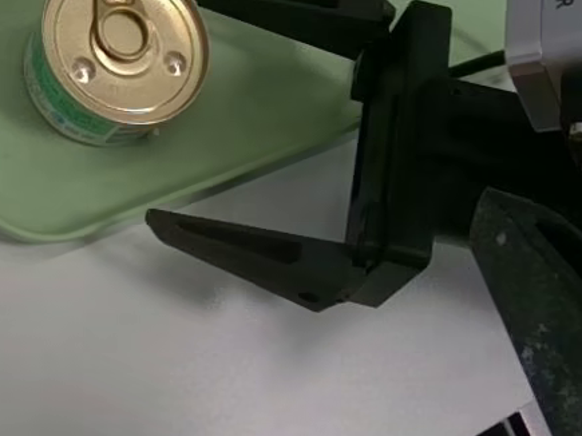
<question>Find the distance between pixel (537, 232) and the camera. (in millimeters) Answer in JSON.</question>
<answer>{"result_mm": 121}</answer>
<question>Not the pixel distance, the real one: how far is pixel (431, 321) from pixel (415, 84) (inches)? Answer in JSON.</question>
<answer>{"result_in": 4.7}</answer>
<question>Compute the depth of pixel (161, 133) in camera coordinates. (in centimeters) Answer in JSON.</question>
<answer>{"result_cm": 35.1}</answer>
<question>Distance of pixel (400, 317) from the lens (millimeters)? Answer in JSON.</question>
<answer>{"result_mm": 394}</answer>
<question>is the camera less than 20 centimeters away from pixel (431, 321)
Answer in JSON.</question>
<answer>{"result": false}</answer>
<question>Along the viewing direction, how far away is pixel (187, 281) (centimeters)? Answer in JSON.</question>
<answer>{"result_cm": 34.5}</answer>
